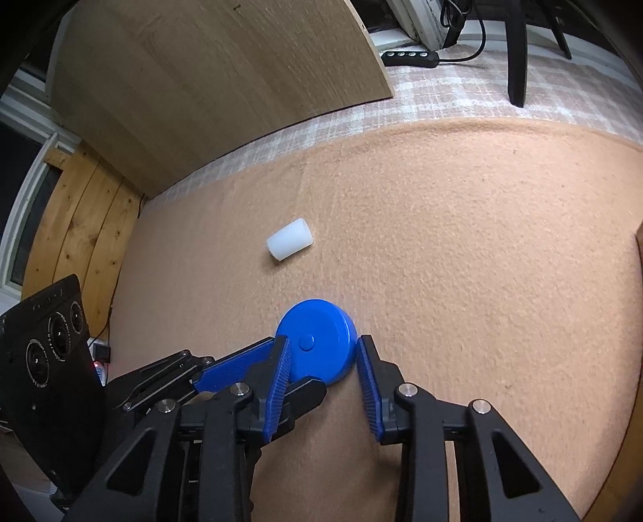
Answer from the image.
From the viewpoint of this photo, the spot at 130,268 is 41 cm away.
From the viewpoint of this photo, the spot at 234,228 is 22 cm away.
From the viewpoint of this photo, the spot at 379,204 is 15 cm away.
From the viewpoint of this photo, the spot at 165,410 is 6 cm away.
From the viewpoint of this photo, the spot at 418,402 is 7 cm away.
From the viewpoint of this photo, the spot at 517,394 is 8 cm away.
